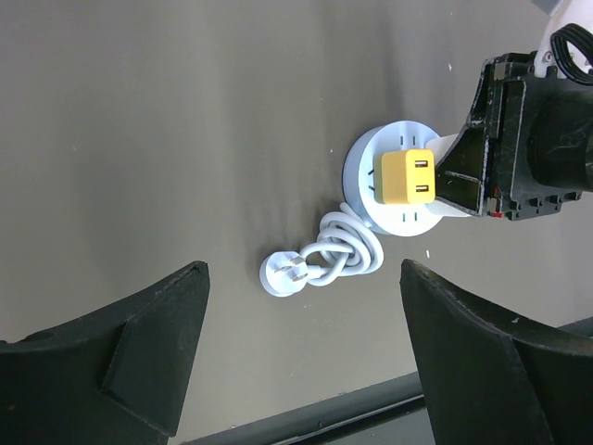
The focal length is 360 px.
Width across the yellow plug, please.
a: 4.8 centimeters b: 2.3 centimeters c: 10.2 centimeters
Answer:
a
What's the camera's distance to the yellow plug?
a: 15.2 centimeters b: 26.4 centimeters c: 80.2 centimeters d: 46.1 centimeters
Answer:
b
